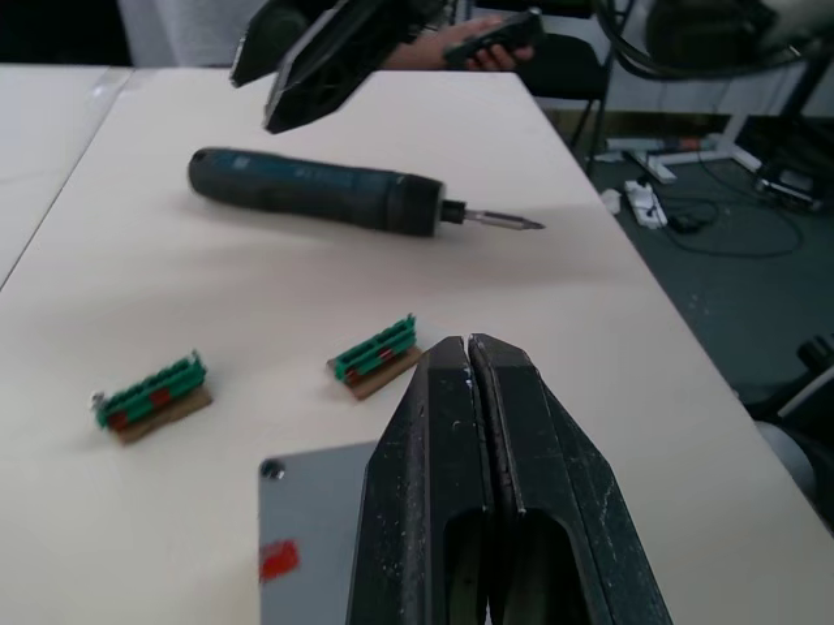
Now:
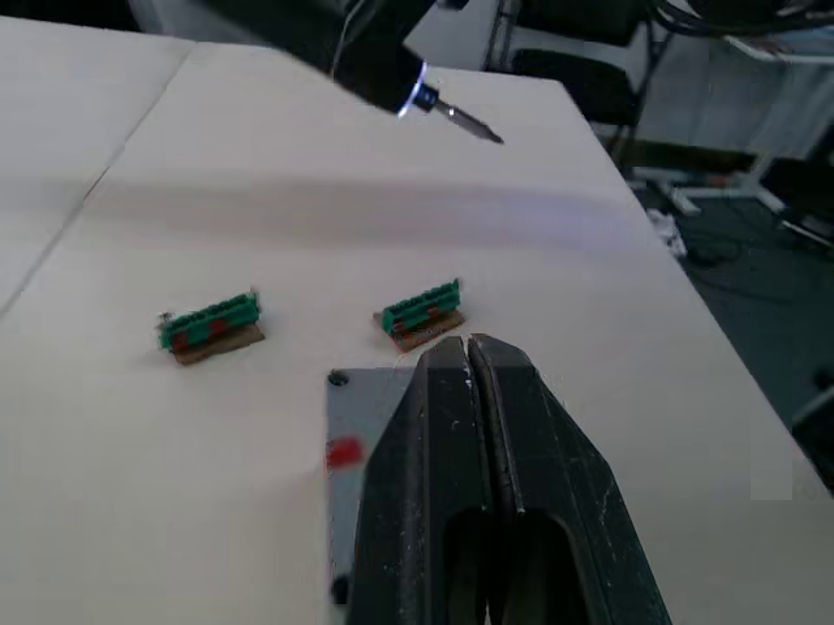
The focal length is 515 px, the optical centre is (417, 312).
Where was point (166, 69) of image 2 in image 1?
[100, 104]
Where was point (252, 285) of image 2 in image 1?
[194, 348]
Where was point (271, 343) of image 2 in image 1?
[219, 406]
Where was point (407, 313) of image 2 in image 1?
[359, 359]
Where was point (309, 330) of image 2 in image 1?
[258, 387]
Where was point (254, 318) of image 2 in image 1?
[200, 381]
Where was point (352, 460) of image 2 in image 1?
[287, 569]
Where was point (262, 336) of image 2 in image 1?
[210, 400]
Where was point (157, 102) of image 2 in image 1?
[91, 142]
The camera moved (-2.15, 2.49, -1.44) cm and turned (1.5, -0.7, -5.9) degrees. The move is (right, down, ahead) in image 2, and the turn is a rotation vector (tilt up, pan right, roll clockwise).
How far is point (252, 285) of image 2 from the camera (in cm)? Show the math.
Match in image 1: (194, 348)
Lens distortion: small
Corrected for the turn = (194, 348) rotated by (-1.5, 0.7, 5.9) degrees = (198, 339)
Shift in x = 198 - 252 = -54 px
Pixels from centre = 198 - 417 = -219 px
Depth = (focal length × move right - pixels from centre × move ahead) / shift = (515 × (-2.15) - (-219) × (-1.44)) / (-54) = (-1107.25 - 315.36) / (-54) = -1422.61 / (-54) = 26.3 cm
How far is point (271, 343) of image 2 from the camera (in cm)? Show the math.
Match in image 1: (219, 406)
Lens distortion: small
Corrected for the turn = (219, 406) rotated by (-1.5, 0.7, 5.9) degrees = (216, 399)
Shift in y = 399 - 343 = 56 px
Pixels from centre = 399 - 312 = 87 px
Depth = (focal length × move down - pixels from centre × move ahead) / shift = (515 × 2.49 - 87 × (-1.44)) / 56 = (1282.35 - (-125.28)) / 56 = 1407.63 / 56 = 25.1 cm
